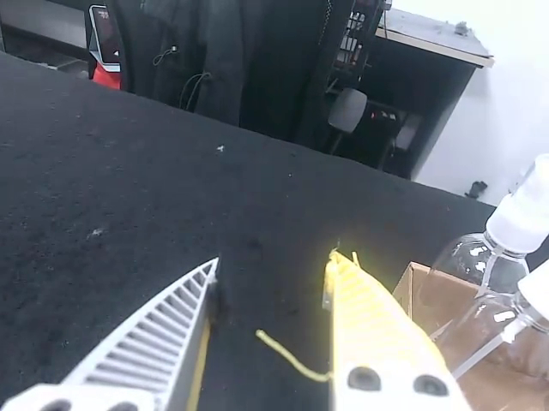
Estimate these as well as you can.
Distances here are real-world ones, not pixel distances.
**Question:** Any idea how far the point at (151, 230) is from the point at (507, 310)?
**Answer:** Best guess: 267 mm.

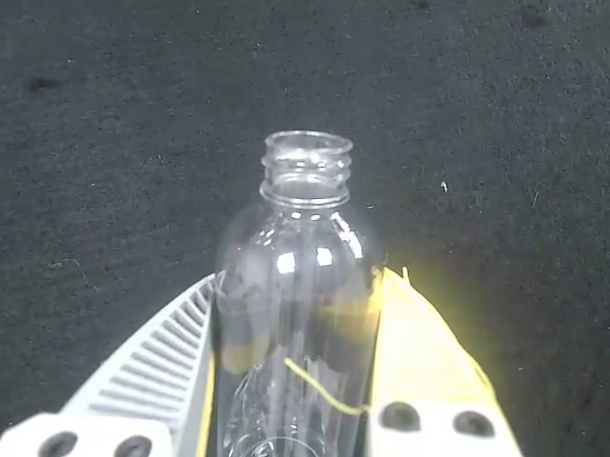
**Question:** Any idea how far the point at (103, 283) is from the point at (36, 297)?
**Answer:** Best guess: 33 mm.

